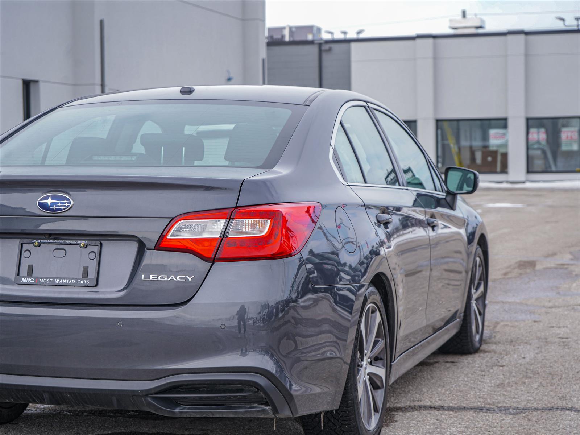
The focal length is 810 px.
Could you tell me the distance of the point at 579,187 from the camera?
34.2 meters

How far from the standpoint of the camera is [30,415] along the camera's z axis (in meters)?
4.02

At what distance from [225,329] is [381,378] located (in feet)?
3.91

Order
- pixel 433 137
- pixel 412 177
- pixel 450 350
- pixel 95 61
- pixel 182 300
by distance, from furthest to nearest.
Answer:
pixel 433 137, pixel 95 61, pixel 450 350, pixel 412 177, pixel 182 300

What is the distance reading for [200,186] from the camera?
291 cm

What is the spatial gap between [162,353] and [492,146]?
1441 inches

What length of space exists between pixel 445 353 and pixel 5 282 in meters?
3.53

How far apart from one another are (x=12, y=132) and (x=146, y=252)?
1409 mm

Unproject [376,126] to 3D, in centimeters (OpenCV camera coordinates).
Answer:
(47, -50, 442)

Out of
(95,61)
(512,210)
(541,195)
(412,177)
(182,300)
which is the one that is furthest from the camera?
(541,195)

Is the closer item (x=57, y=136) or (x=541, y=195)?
(x=57, y=136)

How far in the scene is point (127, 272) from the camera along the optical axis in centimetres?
287

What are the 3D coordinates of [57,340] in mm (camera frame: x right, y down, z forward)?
(-822, 436, 2850)

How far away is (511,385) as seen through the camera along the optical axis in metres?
4.73

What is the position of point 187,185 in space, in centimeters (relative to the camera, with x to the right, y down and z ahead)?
(-37, -12, 291)

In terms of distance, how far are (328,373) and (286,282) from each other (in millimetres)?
453

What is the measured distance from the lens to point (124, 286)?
286cm

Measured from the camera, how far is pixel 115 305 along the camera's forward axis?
2842 mm

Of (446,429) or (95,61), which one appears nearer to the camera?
(446,429)

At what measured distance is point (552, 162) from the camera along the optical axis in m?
37.7

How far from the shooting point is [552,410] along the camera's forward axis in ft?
13.9

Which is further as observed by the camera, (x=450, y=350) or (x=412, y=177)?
(x=450, y=350)

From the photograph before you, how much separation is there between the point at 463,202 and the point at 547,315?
1976 millimetres
